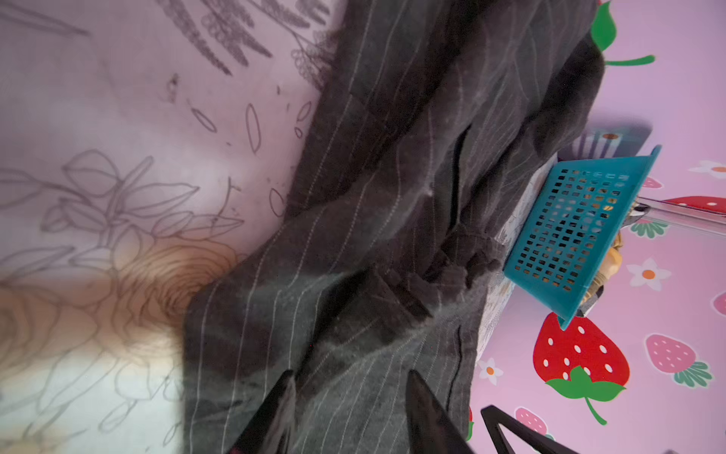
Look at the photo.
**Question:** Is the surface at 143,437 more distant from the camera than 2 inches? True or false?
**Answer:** true

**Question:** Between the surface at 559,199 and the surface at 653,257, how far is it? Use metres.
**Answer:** The distance is about 0.339 metres.

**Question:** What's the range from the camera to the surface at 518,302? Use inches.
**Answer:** Looks like 25.3 inches.

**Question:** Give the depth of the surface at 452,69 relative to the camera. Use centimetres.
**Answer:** The depth is 9.7 centimetres.

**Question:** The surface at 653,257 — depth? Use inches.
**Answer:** 20.2 inches from the camera.

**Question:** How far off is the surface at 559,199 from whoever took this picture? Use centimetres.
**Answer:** The surface at 559,199 sits about 37.9 centimetres away.

